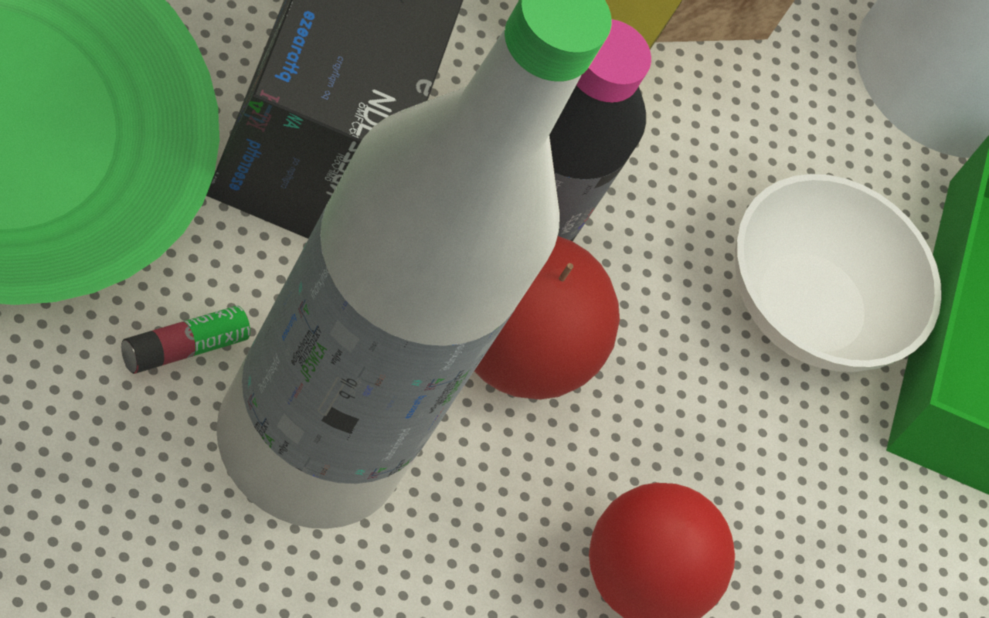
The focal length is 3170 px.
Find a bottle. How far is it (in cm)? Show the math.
Position in the image: (407, 279)
Edge pixels: (330, 199), (519, 301)
Span in pixels = √((519 - 330)² + (301 - 199)²) = 215 px
Real span ≈ 7.4 cm
Depth = focal length · real span / span in pixels = 3170 · 7.4 / 215 = 109.1 cm
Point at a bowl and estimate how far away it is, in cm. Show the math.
Position in the image: (836, 273)
Edge pixels: (756, 196), (911, 351)
Span in pixels = √((911 - 756)² + (351 - 196)²) = 219 px
Real span ≈ 9.2 cm
Depth = focal length · real span / span in pixels = 3170 · 9.2 / 219 = 133.2 cm
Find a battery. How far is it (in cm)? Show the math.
Position in the image: (185, 339)
Edge pixels: (123, 358), (248, 320)
Span in pixels = √((248 - 123)² + (358 - 320)²) = 131 px
Real span ≈ 5.2 cm
Depth = focal length · real span / span in pixels = 3170 · 5.2 / 131 = 125.8 cm
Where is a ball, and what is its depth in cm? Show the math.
Position in the image: (661, 553)
Edge pixels: (589, 550), (734, 550)
Span in pixels = 734 - 589 = 145 px
Real span ≈ 5.6 cm
Depth = focal length · real span / span in pixels = 3170 · 5.6 / 145 = 122.4 cm
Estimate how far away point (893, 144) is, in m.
1.413
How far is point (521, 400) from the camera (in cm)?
128.4
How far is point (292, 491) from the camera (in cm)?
120.2
